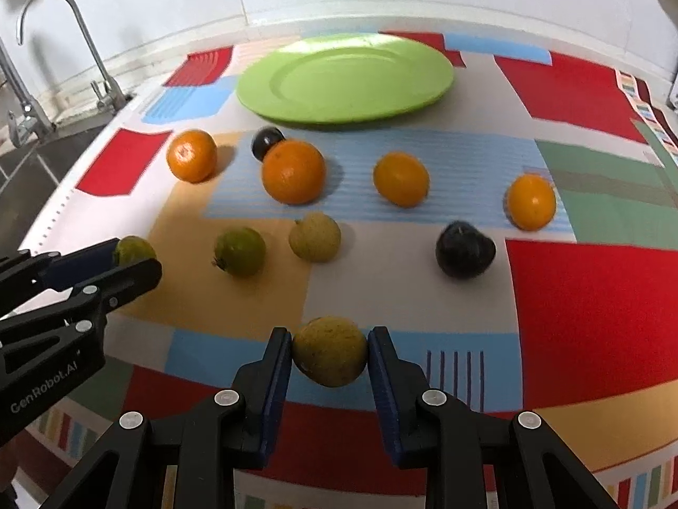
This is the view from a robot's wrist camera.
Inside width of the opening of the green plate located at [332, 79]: 0.188 meters
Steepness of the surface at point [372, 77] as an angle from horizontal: 2°
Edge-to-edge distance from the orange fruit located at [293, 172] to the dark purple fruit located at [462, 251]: 0.073 meters
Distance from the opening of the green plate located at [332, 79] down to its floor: 0.015 meters
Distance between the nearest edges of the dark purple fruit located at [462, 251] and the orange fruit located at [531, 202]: 0.036 meters
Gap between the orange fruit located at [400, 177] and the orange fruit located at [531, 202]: 0.049 meters
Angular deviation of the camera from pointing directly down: 35°
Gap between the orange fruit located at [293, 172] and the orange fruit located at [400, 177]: 0.029 meters
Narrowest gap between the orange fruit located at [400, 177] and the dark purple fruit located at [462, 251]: 0.029 meters
